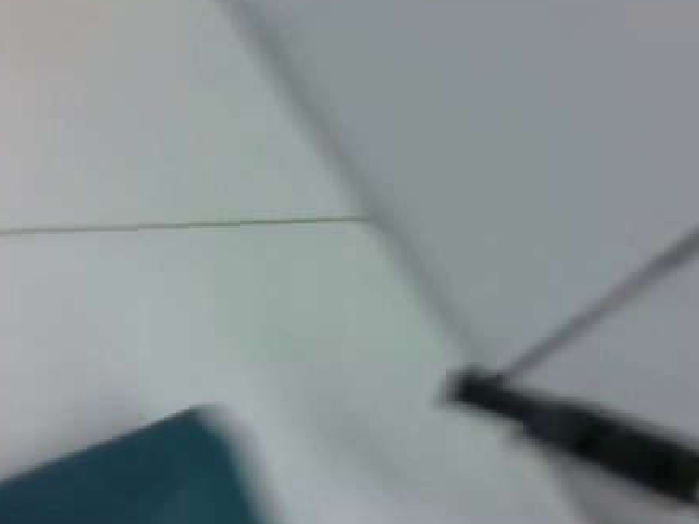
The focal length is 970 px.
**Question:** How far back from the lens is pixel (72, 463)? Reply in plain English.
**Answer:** The camera's distance to pixel (72, 463) comes out to 43.0 cm.

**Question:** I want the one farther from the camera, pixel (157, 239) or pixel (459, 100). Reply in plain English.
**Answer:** Of pixel (157, 239) and pixel (459, 100), the one with the larger depth is pixel (459, 100).

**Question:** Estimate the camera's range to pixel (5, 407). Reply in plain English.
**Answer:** Looking through the camera, pixel (5, 407) is about 43.3 cm away.

